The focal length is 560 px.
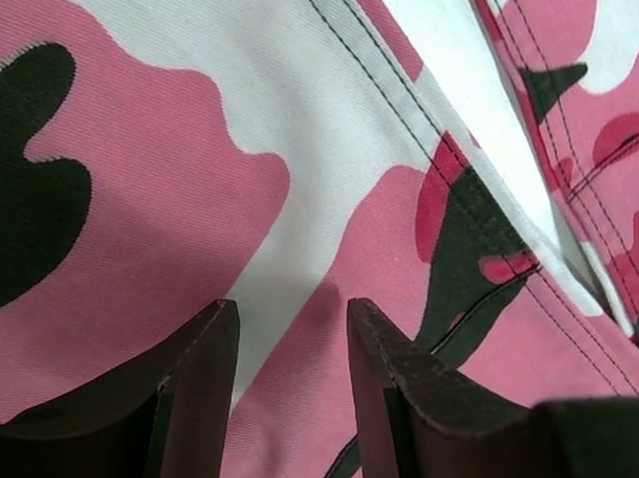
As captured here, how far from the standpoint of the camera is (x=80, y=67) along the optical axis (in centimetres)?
12.4

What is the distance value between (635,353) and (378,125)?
0.452 feet

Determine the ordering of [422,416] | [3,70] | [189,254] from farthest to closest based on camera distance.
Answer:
[189,254] → [3,70] → [422,416]

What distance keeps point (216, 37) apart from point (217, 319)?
0.220 ft

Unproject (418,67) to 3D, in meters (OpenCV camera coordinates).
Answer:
(0.027, -0.047, 0.153)

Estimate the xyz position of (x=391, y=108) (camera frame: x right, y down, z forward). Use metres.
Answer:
(0.020, -0.036, 0.153)

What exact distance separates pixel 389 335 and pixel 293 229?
0.052 m

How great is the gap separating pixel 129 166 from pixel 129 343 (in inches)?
1.85

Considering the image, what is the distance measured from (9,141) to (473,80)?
0.400 feet

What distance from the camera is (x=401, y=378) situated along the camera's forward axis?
8.8cm

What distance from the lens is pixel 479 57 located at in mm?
158

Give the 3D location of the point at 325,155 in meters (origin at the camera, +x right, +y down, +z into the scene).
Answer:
(0.002, -0.022, 0.149)

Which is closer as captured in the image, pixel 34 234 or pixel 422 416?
pixel 422 416

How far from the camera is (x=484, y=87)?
0.532 ft

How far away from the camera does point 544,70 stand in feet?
0.543

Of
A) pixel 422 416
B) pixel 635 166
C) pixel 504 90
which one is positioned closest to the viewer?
pixel 422 416

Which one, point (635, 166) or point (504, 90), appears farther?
point (635, 166)

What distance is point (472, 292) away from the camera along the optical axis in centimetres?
18.1

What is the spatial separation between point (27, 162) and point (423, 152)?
4.04 inches

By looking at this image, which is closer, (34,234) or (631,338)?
(34,234)

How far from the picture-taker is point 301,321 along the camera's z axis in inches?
6.32

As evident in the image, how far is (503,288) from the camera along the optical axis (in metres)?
0.185

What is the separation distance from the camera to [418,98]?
0.509 feet
